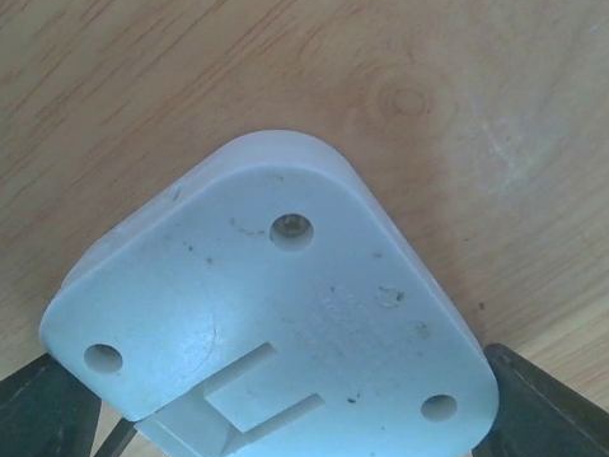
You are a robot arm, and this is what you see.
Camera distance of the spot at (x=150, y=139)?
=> Approx. 7.8 cm
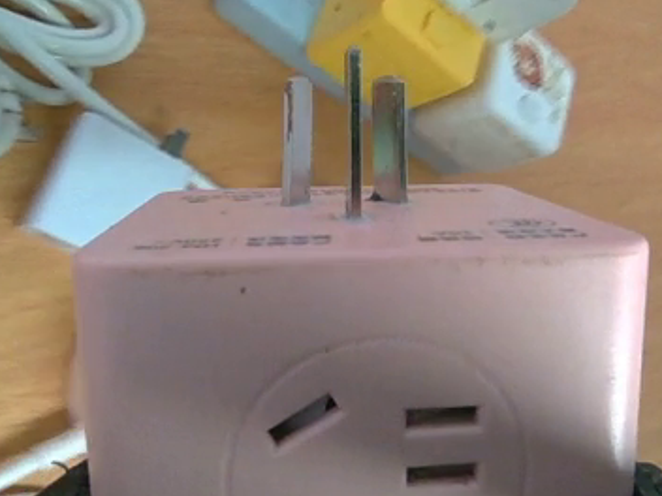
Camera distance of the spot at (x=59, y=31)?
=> Approx. 29.4 cm
